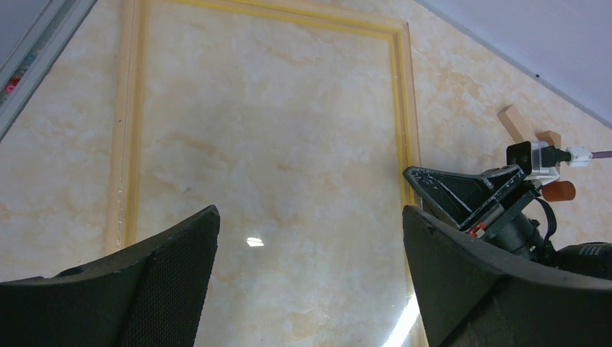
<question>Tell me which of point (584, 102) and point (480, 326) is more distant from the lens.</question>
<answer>Point (584, 102).</answer>
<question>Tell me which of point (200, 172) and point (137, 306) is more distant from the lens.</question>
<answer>Point (200, 172).</answer>
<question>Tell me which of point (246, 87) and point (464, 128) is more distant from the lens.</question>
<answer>Point (464, 128).</answer>
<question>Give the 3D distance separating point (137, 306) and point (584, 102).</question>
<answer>28.2 inches.</answer>
